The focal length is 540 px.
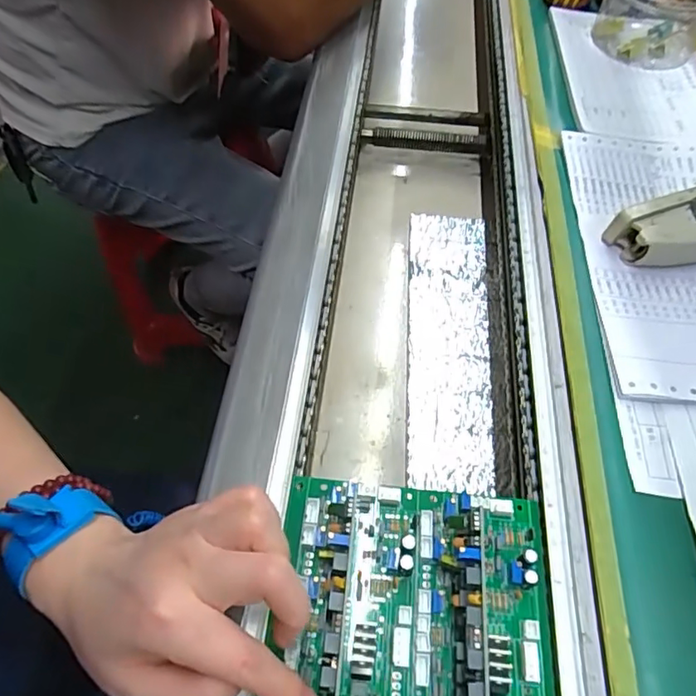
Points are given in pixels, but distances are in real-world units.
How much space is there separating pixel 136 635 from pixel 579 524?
0.694 ft

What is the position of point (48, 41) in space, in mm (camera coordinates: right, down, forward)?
(-338, -347, 605)

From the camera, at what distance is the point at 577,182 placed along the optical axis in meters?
0.40

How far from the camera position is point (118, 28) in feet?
1.93

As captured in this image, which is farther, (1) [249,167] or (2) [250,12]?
(1) [249,167]

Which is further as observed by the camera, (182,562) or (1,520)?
(1,520)

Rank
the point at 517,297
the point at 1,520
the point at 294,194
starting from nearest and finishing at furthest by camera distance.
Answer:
1. the point at 1,520
2. the point at 517,297
3. the point at 294,194

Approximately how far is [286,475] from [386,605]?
84 mm

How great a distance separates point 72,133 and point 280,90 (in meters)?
0.33

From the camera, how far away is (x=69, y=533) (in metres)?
0.26

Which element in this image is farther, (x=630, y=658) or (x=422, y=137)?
(x=422, y=137)

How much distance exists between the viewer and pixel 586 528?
271 mm

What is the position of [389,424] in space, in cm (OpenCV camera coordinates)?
(3.4, 6.0, 43.0)

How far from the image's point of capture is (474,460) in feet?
1.33

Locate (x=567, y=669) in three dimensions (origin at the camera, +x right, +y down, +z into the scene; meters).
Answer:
(0.102, 0.148, 0.250)

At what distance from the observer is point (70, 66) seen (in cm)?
63.4

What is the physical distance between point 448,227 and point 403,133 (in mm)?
121

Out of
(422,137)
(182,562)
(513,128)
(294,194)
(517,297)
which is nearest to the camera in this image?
(182,562)

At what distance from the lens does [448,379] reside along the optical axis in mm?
440

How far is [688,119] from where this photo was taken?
449 millimetres

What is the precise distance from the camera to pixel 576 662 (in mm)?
249

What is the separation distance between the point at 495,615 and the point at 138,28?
0.65 metres

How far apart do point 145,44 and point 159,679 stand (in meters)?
0.63
